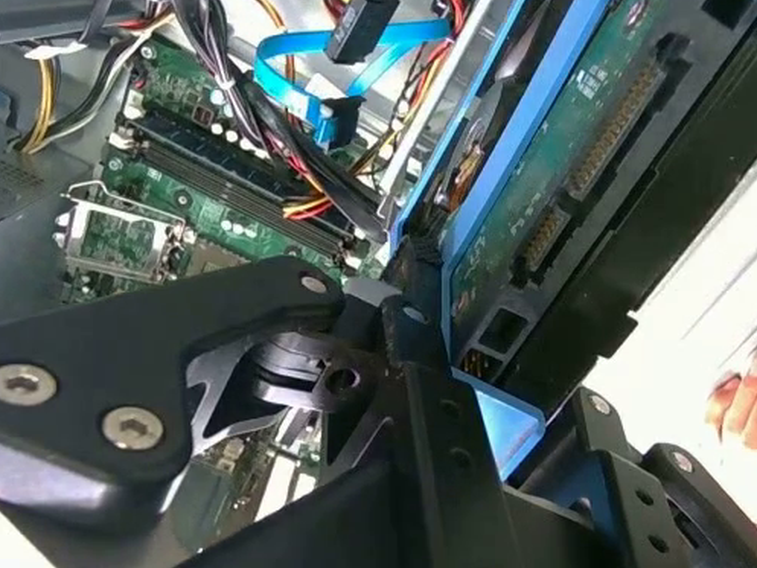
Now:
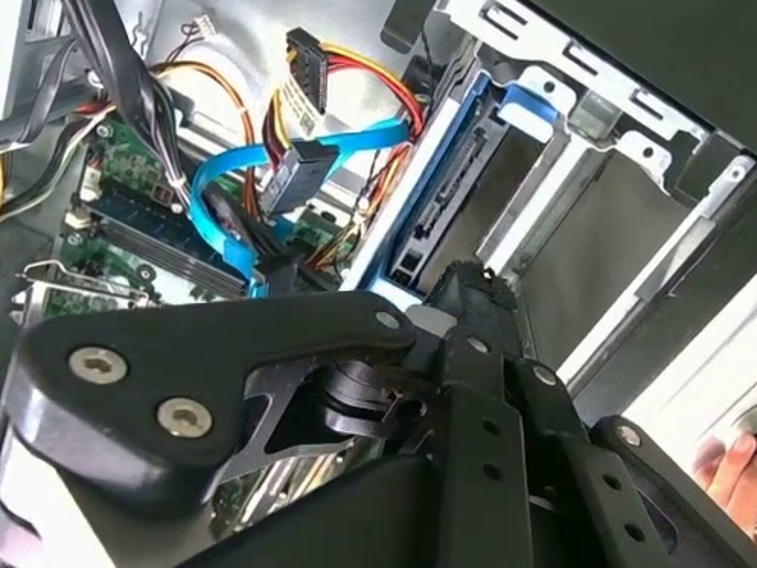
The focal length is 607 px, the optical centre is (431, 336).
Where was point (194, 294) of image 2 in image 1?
[229, 219]
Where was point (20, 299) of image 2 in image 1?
[63, 221]
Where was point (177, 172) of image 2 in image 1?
[226, 74]
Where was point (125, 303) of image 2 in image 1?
[161, 229]
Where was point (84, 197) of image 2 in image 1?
[129, 115]
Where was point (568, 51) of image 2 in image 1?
out of view
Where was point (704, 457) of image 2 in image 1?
[720, 391]
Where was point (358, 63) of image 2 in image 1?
out of view
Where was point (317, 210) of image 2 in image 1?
hidden
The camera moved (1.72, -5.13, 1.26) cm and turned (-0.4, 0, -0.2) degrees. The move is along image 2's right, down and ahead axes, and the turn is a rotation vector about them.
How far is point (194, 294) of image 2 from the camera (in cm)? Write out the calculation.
Same point in image 1: (229, 219)
Lens distortion: small
Without the rotation = (229, 219) rotated by (0.4, 0, 0.2) degrees = (229, 214)
Disparity in y = 214 - 294 = -80 px
Pixels from centre = 214 - 336 = -122 px
Depth = (focal length × move down - pixels from centre × move ahead) / disparity = (607 × (-5.13) - (-122) × 1.26) / (-80) = (-3113.91 - (-153.72)) / (-80) = -2960.19 / (-80) = 37.0 cm
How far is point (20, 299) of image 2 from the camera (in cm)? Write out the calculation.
Same point in image 1: (63, 221)
Lens distortion: small
Without the rotation = (63, 221) rotated by (0.4, 0, 0.2) degrees = (63, 215)
Disparity in y = 215 - 299 = -84 px
Pixels from centre = 215 - 336 = -121 px
Depth = (focal length × move down - pixels from centre × move ahead) / disparity = (607 × (-5.13) - (-121) × 1.26) / (-84) = (-3113.91 - (-152.46)) / (-84) = -2961.45 / (-84) = 35.3 cm
